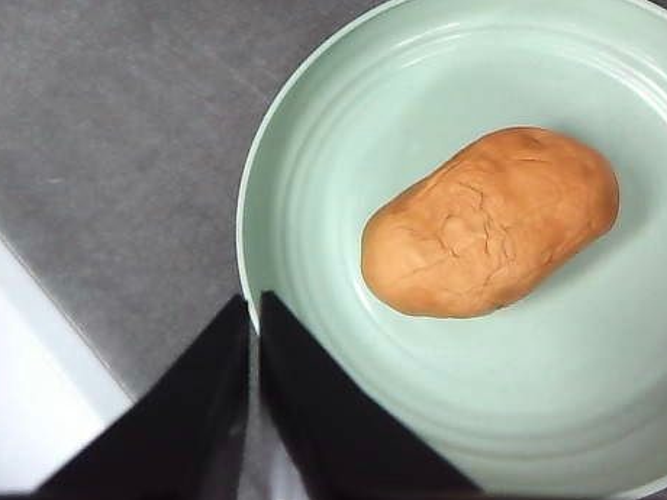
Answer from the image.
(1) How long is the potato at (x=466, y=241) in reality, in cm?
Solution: 8.7 centimeters.
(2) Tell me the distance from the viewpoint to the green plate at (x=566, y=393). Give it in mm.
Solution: 240 millimeters.
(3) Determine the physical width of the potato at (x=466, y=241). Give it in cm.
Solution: 5.0 centimeters.
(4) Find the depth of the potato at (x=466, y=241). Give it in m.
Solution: 0.218 meters.
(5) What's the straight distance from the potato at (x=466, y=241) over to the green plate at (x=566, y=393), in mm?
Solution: 76 millimeters.
